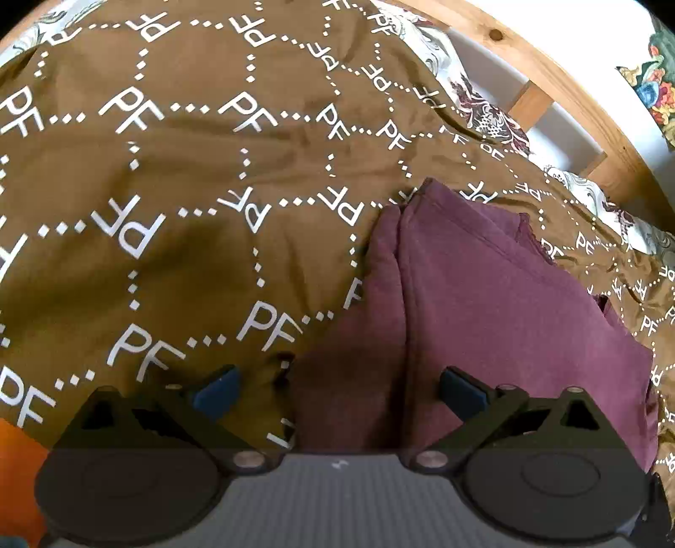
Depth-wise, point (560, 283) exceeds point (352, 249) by 41 mm.
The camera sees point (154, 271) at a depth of 134 mm.
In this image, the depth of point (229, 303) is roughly 161 mm.
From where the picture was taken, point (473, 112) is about 342 mm away.
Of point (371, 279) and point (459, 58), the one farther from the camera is point (459, 58).
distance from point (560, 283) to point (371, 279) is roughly 208 mm
